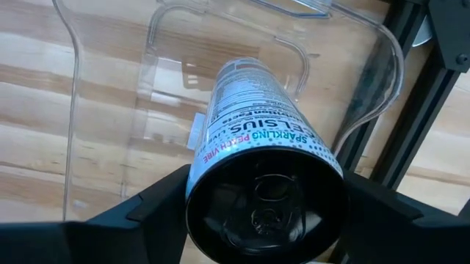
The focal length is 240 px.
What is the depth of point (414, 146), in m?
0.232
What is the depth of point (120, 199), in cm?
26.5
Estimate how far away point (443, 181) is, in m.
0.269
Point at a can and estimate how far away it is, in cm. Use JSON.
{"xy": [266, 195], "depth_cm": 8.1}
